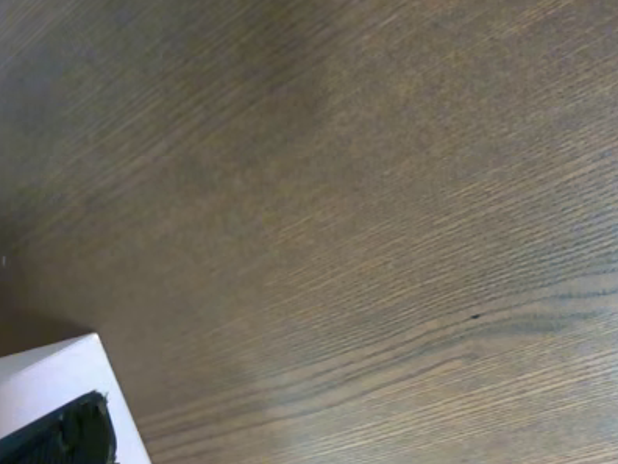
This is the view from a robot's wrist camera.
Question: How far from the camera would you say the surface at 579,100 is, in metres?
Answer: about 0.211 metres

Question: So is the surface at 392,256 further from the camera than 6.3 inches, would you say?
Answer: yes

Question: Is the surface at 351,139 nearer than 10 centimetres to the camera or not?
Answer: no

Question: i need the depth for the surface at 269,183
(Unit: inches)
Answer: about 11.0 inches

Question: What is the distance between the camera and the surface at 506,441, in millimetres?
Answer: about 257 millimetres

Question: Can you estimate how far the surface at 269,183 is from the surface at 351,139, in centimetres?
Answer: about 5.3 centimetres

